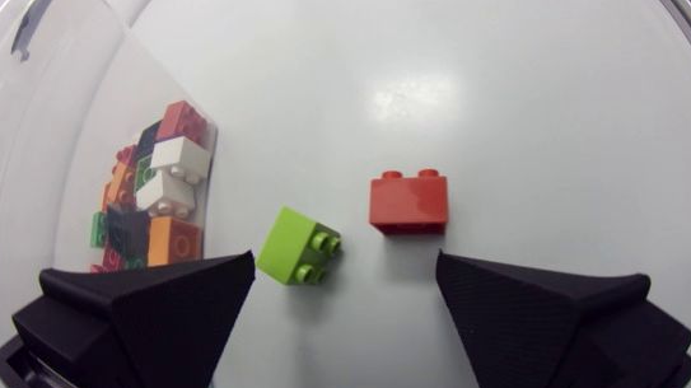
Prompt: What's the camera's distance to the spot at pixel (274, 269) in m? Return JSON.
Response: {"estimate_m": 0.124}

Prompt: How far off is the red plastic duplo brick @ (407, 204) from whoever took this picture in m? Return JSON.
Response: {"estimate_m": 0.113}

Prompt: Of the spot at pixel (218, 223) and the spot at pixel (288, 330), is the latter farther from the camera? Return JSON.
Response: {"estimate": false}

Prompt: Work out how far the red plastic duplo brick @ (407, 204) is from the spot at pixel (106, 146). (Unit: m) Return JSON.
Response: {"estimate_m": 0.144}

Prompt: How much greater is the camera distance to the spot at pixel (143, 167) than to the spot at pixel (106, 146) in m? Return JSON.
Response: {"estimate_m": 0.027}

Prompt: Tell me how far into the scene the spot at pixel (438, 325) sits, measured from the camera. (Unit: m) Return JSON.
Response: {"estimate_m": 0.123}

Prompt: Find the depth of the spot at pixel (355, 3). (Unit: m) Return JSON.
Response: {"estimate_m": 0.203}

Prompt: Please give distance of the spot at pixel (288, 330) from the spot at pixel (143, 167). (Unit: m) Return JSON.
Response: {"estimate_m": 0.120}

